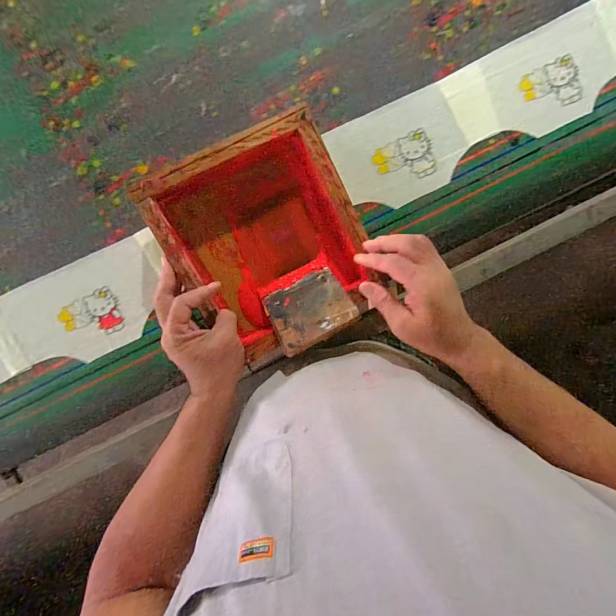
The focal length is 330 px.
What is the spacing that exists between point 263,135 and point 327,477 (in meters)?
0.379

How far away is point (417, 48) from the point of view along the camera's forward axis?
44.1 cm

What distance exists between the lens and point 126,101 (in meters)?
0.431

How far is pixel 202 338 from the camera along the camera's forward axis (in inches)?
15.10

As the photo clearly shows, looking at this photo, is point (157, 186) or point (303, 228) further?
point (303, 228)

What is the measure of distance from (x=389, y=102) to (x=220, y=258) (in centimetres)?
31.0

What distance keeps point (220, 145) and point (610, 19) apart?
54.8cm

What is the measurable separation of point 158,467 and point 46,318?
0.259 meters

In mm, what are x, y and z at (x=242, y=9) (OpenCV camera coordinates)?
(-84, -386, 427)

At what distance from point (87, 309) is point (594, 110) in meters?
0.747

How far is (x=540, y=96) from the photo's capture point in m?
0.447

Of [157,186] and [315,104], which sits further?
[315,104]

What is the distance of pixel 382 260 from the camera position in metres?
0.362

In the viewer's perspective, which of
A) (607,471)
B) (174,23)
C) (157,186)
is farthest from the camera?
(174,23)

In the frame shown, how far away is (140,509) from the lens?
0.351 meters

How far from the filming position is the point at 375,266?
0.363m

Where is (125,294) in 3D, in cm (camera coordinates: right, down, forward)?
(-25.5, -1.8, 46.1)

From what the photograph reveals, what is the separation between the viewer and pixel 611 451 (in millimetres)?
312

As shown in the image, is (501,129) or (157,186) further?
(501,129)

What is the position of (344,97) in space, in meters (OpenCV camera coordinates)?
(0.049, -0.283, 0.443)

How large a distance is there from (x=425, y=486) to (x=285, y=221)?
33.3cm

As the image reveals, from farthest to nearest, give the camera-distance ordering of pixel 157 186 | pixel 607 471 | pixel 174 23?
pixel 174 23, pixel 157 186, pixel 607 471

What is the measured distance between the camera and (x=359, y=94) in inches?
17.43
